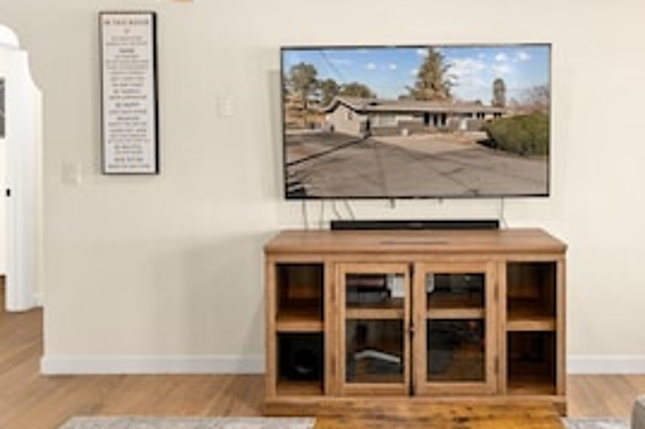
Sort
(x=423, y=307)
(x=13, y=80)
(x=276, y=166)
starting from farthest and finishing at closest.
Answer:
(x=13, y=80) → (x=276, y=166) → (x=423, y=307)

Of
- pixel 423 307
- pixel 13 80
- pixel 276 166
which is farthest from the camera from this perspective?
pixel 13 80

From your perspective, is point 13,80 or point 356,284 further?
point 13,80

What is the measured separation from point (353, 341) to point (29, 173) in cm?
337

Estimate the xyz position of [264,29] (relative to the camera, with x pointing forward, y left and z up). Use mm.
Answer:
(3468, 303, 1044)

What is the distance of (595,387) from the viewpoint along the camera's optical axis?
10.7ft

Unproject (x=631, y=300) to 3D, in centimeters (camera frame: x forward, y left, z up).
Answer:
(339, -175, -48)

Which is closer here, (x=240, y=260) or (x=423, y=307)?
(x=423, y=307)

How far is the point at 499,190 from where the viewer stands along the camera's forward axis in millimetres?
3328

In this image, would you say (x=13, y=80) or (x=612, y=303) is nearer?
(x=612, y=303)

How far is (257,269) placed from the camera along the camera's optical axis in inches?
142

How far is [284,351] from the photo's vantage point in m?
3.32

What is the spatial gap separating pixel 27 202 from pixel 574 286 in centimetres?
416

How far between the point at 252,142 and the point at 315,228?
0.60 m

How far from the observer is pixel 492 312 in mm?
2984

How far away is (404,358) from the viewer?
3072 mm

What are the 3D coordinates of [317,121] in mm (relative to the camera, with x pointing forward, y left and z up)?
(3399, 7, 522)

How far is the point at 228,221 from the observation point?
3.63 meters

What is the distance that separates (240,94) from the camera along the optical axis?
11.6 feet

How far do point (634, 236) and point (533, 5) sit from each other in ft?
4.63

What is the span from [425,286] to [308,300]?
0.67 meters

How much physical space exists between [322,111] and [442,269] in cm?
108

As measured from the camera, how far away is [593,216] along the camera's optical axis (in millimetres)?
3365
